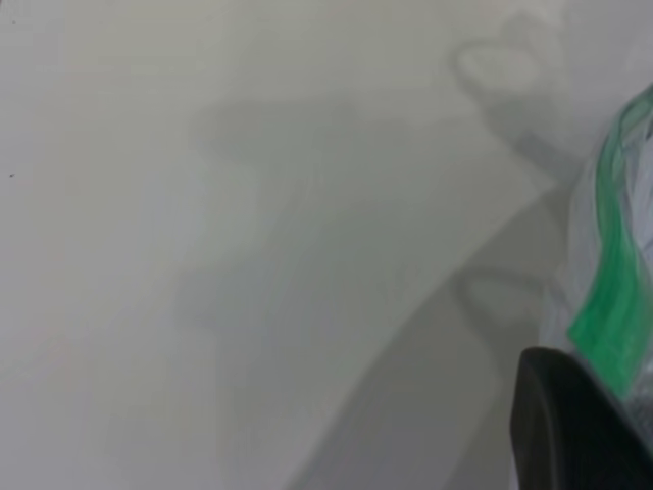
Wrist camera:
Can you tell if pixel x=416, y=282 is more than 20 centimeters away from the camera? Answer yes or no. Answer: Yes.
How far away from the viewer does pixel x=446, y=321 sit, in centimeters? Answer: Roughly 30.2 centimeters from the viewpoint.
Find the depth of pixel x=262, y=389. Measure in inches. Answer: Pixel x=262, y=389 sits about 11.2 inches away.
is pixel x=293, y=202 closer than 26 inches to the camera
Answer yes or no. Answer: Yes.
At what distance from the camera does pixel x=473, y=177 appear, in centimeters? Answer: 33.3 centimeters.
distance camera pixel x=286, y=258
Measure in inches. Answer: Pixel x=286, y=258 sits about 12.4 inches away.
